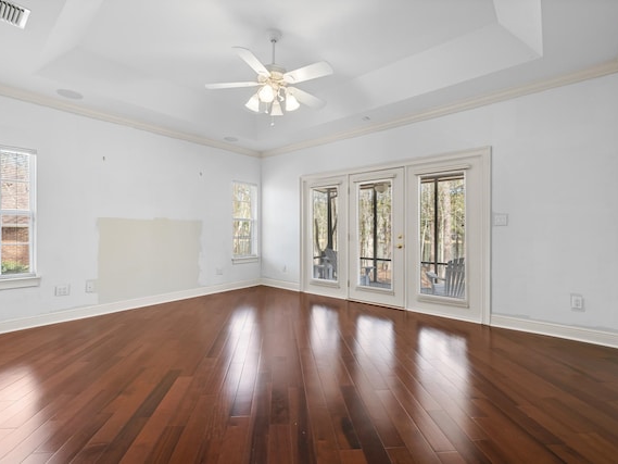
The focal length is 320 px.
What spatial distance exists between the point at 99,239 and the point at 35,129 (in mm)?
1518

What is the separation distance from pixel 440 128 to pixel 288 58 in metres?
2.20

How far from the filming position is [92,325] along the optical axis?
381cm

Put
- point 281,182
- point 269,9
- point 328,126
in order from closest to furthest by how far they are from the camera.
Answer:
point 269,9 → point 328,126 → point 281,182

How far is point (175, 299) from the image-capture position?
5174 millimetres

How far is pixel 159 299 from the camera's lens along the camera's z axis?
4.98 metres

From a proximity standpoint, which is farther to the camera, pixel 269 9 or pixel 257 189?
pixel 257 189

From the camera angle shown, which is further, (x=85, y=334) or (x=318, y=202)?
(x=318, y=202)

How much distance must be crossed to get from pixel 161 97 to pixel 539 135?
4.71 metres

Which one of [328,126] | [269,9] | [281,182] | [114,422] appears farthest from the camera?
[281,182]

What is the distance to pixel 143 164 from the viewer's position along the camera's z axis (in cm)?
481

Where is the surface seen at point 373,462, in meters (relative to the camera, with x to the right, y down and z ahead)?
(0.31, 1.13, 1.57)

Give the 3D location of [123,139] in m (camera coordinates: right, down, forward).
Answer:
(-2.72, -1.35, 4.57)

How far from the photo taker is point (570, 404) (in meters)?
2.14

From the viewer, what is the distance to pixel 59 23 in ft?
8.99

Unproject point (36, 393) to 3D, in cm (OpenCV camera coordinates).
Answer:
(-191, 113, 218)

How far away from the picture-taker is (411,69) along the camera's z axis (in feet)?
12.7

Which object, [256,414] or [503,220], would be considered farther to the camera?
[503,220]

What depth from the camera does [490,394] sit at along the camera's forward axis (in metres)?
2.25

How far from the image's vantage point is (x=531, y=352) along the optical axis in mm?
3047

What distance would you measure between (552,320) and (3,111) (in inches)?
259

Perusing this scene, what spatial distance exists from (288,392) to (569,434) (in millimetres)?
1660

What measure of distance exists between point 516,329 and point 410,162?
248 cm
